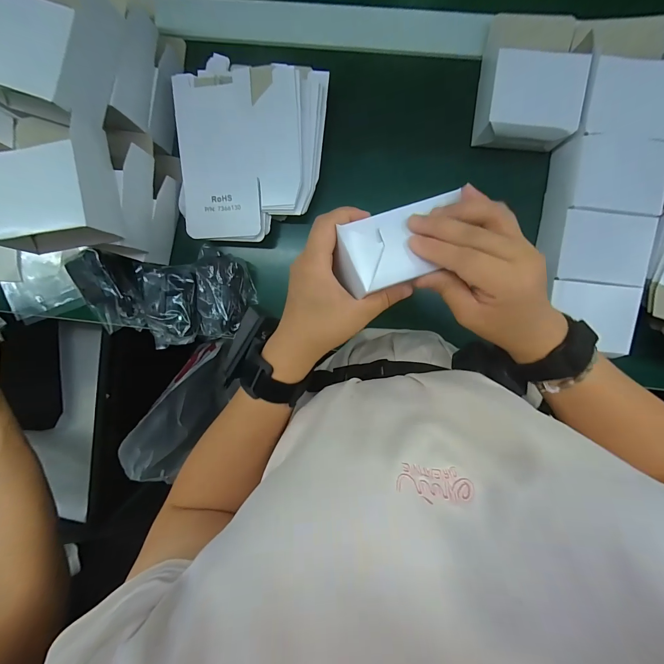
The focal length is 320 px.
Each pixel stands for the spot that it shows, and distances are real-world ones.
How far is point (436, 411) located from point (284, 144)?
1.169ft

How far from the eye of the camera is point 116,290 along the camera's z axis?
17.14 inches

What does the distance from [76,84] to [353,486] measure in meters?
0.421

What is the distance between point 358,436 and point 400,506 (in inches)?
1.96

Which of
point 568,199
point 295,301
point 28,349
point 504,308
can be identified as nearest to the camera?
point 504,308

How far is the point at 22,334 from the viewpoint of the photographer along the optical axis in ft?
2.640

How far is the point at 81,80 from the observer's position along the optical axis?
0.991 feet

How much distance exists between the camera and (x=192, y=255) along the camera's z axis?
0.477m

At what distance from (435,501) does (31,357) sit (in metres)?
1.076

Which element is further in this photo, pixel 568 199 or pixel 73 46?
pixel 568 199

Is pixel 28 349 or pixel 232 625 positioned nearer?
pixel 232 625

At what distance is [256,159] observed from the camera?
39.5cm

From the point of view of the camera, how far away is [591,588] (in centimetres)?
12.1

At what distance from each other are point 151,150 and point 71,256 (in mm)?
187

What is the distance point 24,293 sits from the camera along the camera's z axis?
48.0cm

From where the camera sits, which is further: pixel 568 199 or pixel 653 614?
pixel 568 199

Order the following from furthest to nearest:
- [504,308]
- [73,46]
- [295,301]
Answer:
[73,46] > [295,301] > [504,308]

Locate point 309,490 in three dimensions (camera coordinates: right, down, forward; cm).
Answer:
(-1.2, 8.0, 16.2)

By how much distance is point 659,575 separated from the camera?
0.388 ft

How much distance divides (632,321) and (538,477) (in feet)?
1.152

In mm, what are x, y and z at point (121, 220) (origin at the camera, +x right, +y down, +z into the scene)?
(-231, -122, 351)

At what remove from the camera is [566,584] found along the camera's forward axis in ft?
0.408

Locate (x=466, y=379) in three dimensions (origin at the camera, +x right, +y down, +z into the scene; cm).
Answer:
(10.5, 3.7, 25.0)
